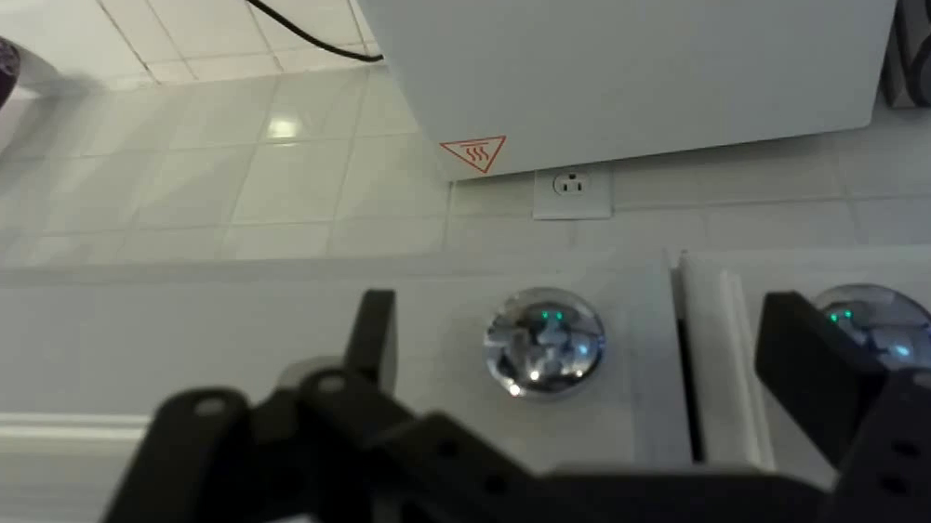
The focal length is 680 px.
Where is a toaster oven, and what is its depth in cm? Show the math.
Position in the image: (638, 42)
Edge pixels: (376, 41), (886, 41)
Apparent size = 886 - 376 = 510 px
True size ≈ 36.1 cm
Depth = focal length × true size / apparent size = 680 × 36.1 / 510 = 48.1 cm
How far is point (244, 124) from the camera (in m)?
0.782
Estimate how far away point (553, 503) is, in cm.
7.8
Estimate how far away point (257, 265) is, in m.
0.228
